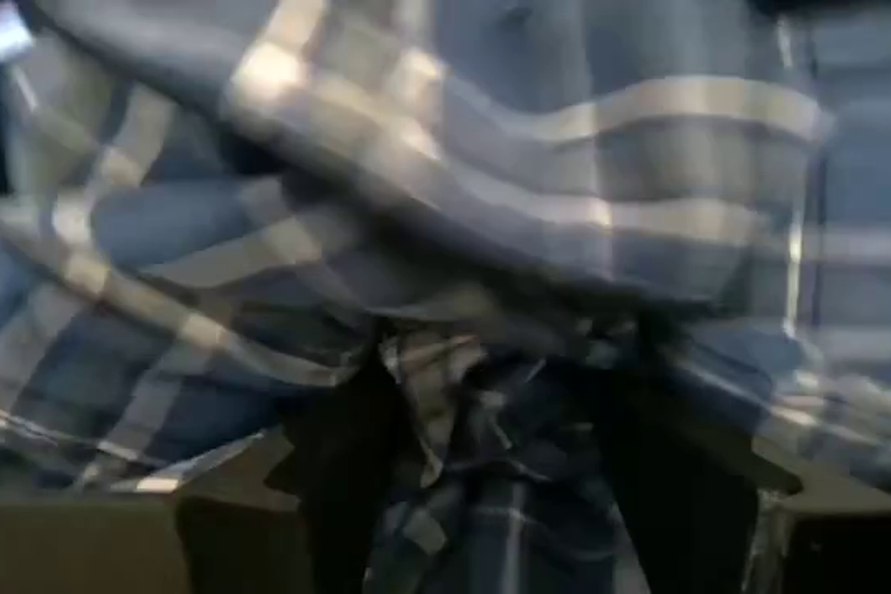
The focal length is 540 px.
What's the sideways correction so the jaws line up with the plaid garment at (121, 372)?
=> 5.8 cm left
